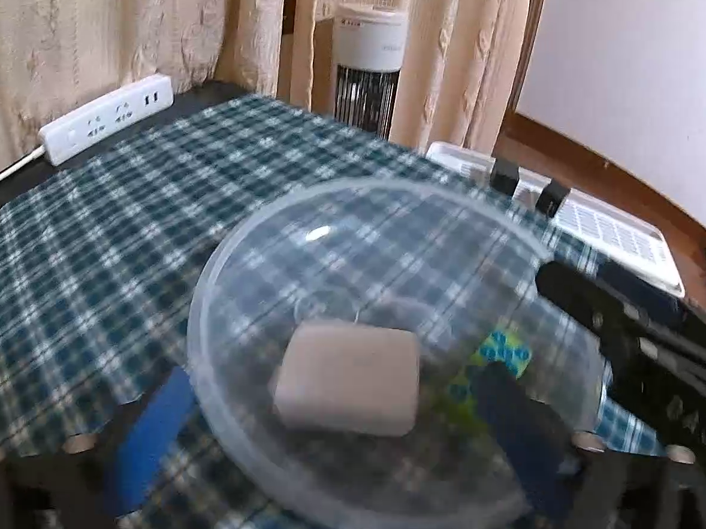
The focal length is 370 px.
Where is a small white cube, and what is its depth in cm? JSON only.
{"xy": [341, 375], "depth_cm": 15.6}
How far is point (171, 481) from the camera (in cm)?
13.9
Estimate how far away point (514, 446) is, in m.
0.079
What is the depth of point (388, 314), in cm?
21.9
